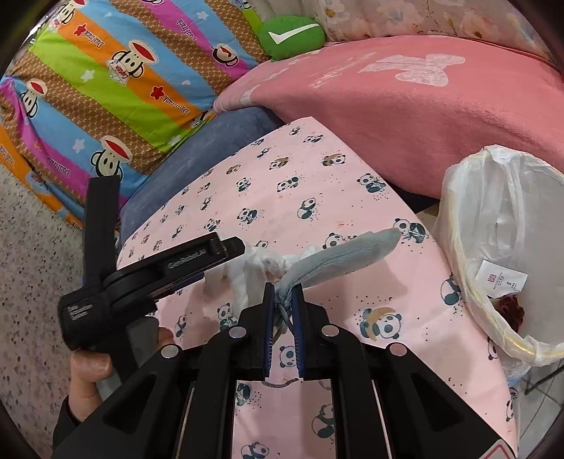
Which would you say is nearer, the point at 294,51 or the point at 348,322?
the point at 348,322

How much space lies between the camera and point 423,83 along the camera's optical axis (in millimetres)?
243

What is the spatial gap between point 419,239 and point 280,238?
15.3cm

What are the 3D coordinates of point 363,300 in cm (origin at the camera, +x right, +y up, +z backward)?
(6.8, -5.3, -17.2)

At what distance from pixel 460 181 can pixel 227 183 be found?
36.8 cm

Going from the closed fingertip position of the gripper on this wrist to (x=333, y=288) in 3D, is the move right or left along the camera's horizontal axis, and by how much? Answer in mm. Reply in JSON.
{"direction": "right", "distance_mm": 45}

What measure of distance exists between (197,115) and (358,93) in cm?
83.7

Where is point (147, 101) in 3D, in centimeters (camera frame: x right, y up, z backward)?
(-58.4, 58.7, -67.1)

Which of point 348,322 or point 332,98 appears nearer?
point 348,322

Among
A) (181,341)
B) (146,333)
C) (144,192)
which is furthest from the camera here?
(144,192)

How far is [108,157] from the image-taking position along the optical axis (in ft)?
2.204

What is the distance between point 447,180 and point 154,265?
26.3cm

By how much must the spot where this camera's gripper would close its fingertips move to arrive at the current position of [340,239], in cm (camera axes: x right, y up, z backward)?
(5.7, 3.5, -8.7)

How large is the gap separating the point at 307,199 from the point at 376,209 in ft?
0.298

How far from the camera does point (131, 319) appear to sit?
0.095 meters

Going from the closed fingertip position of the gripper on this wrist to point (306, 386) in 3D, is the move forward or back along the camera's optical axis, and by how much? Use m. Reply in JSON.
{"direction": "forward", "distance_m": 0.022}

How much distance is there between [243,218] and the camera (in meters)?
0.313

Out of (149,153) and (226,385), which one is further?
(149,153)

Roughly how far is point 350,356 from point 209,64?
1.165 m

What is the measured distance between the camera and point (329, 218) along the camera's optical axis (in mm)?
239

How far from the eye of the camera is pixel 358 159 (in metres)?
0.274

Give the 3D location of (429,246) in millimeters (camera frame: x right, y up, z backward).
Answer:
(131, -8, -165)

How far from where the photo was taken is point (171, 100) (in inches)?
29.30

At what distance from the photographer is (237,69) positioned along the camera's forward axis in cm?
85.6

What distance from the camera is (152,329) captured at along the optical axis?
11.2cm

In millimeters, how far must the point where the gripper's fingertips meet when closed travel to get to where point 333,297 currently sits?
74

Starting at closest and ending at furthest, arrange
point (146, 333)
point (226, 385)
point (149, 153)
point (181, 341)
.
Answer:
1. point (226, 385)
2. point (146, 333)
3. point (181, 341)
4. point (149, 153)
